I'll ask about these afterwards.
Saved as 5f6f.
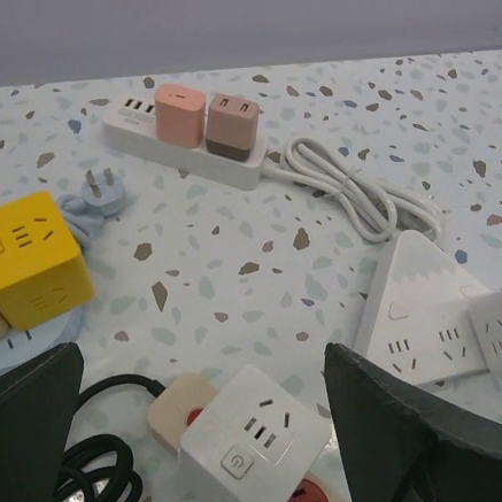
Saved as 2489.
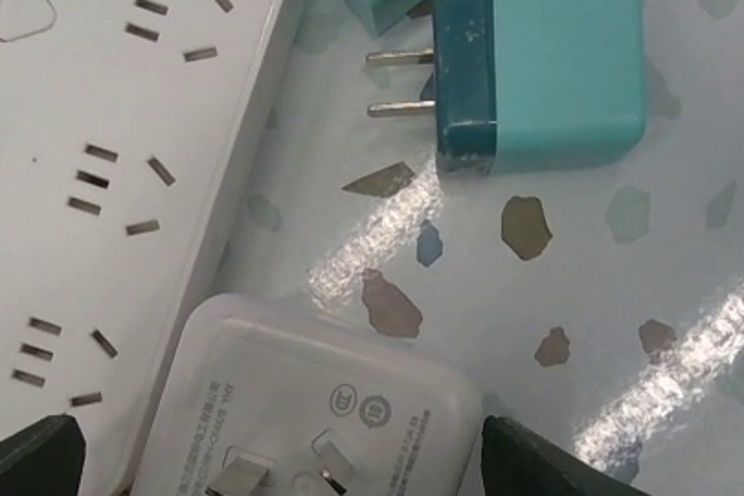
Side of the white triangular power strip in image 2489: left.
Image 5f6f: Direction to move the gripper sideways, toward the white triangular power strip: right.
